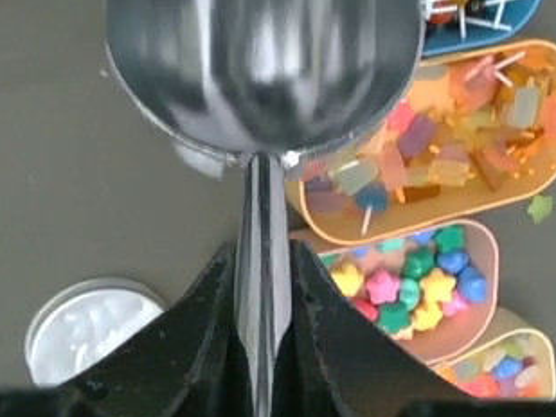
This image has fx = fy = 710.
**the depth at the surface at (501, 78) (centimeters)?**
42.6 cm

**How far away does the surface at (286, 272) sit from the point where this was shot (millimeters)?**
103 mm

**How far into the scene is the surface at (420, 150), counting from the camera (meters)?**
0.438 m

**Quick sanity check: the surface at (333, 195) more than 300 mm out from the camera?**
yes

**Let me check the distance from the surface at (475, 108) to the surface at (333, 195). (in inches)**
4.2 in

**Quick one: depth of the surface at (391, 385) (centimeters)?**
8.0 cm

